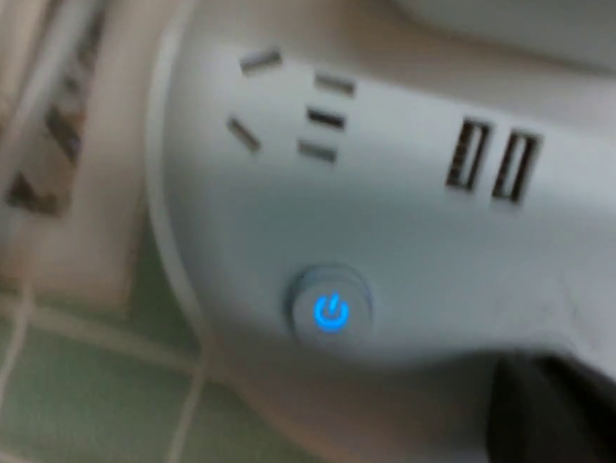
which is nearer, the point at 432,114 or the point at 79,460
point at 432,114

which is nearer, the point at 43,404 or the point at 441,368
point at 441,368

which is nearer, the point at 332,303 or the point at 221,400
point at 332,303

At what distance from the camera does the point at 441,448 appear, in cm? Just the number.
12.8

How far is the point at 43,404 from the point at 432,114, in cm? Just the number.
12.1

